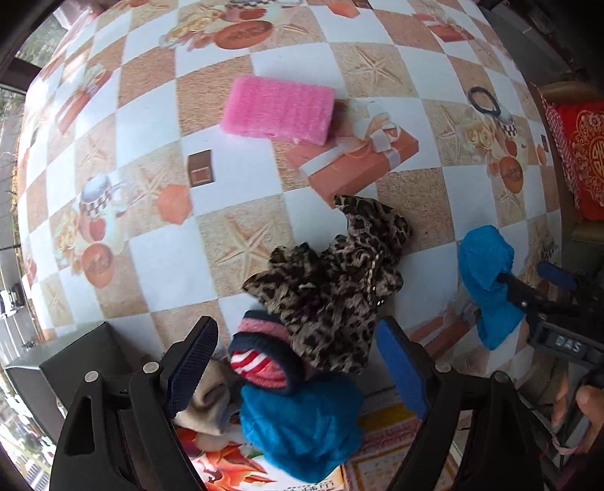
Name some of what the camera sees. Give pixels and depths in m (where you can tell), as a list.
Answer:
- leopard-print fabric (339, 283)
- blue cloth (302, 430): 0.105 m
- pink sponge (279, 111): 0.125 m
- beige cloth (211, 407): 0.132 m

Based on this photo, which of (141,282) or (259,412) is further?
(141,282)

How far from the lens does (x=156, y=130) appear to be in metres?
0.140

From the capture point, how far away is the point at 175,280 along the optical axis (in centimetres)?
16.1

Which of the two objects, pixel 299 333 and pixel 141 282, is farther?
pixel 141 282

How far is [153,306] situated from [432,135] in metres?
0.272

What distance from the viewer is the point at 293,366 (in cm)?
12.9

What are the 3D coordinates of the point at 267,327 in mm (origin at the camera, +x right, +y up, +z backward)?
(-18, -45, -144)

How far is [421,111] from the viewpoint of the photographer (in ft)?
0.474

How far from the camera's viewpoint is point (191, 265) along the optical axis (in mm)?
160

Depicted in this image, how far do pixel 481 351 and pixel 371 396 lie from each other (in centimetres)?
14.3

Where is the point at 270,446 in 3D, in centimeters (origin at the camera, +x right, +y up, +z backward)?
(-1.4, -10.4, -9.6)

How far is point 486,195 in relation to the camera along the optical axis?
6.20 inches

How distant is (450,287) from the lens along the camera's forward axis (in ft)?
0.557

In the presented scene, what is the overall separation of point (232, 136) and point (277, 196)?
0.057m

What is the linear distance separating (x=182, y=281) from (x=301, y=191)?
4.37 inches

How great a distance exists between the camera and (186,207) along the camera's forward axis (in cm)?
15.2

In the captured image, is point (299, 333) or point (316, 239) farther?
point (316, 239)
